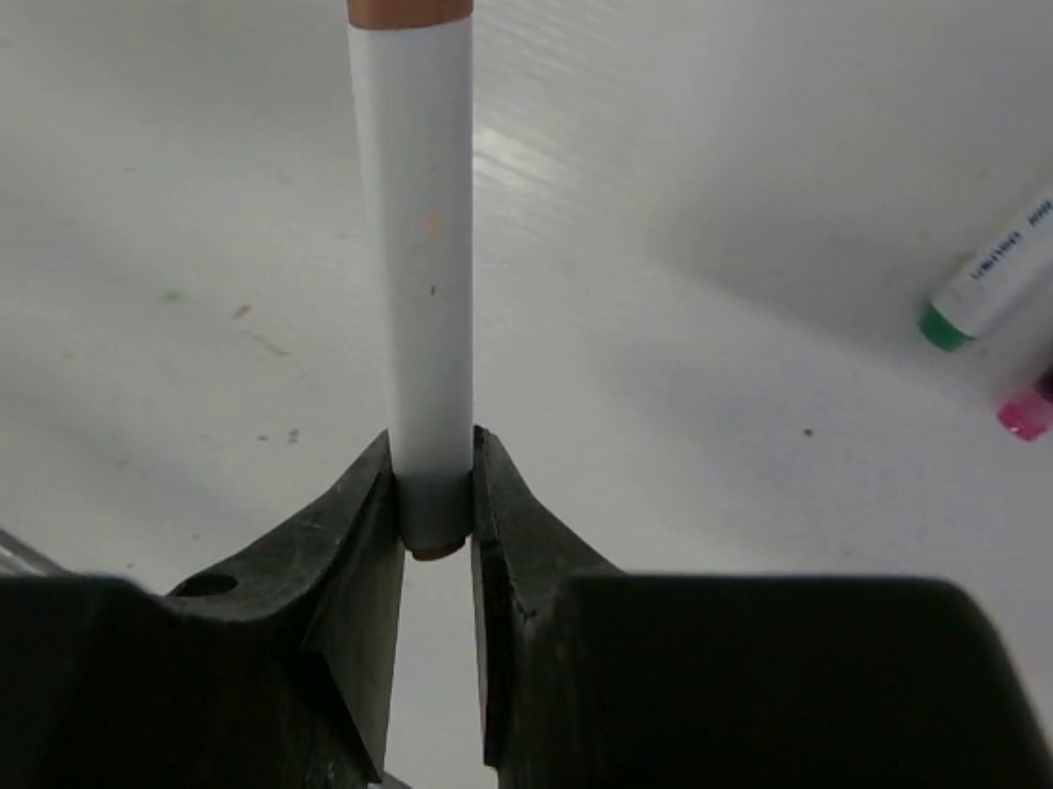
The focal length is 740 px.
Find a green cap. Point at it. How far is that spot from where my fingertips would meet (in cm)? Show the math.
Where the fingertips would meet: at (438, 447), depth ≈ 14.9 cm
Green cap: at (937, 330), depth ≈ 17.8 cm
Ahead = object depth - fingertip depth = 17.8 - 14.9 = 2.9 cm
Right of the fingertips ≈ 12.0 cm
Down from the fingertips ≈ -2.5 cm
Distance = √(ahead² + right² + down²) = √(2.9² + 12.0² + (-2.5)²) = 12.6 cm
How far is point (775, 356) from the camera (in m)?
0.199
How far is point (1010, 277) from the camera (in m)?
0.166
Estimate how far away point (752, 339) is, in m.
0.199
